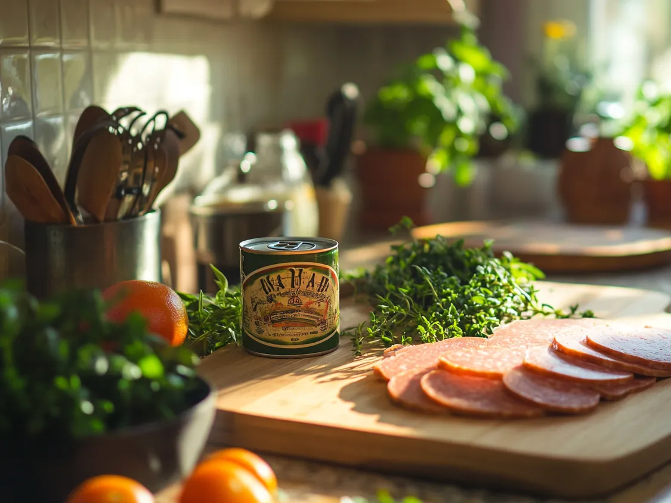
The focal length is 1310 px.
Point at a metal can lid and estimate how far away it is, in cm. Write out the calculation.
Pixel: (288, 245)
Edges: (240, 246), (338, 244)
Span in pixels = sqrt((338 - 240)^2 + (246 - 244)^2) = 98 px
Real span: about 8.2 cm
Distance = focal length * real span / span in pixels = 1310 * 8.2 / 98 = 109.6 cm
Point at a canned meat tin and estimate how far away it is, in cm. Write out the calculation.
Pixel: (289, 296)
Edges: (286, 237), (294, 357)
Span in pixels = sqrt((294 - 286)^2 + (357 - 237)^2) = 120 px
Real span: about 9.9 cm
Distance = focal length * real span / span in pixels = 1310 * 9.9 / 120 = 108.1 cm
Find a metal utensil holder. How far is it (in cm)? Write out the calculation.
Pixel: (92, 254)
Edges: (25, 261), (160, 244)
Span in pixels = sqrt((160 - 25)^2 + (261 - 244)^2) = 136 px
Real span: about 11.8 cm
Distance = focal length * real span / span in pixels = 1310 * 11.8 / 136 = 113.7 cm
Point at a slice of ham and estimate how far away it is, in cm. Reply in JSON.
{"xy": [648, 345], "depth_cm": 109.6}
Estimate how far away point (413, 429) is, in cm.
94.7
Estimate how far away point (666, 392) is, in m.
1.028
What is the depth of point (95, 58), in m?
1.321
